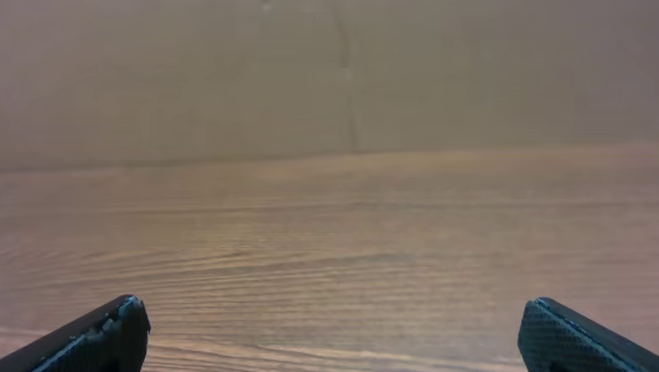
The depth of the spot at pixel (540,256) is 373 mm.
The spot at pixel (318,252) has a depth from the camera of 430 mm.
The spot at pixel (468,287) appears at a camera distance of 352 mm.
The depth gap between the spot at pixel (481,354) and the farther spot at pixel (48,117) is 447 mm.
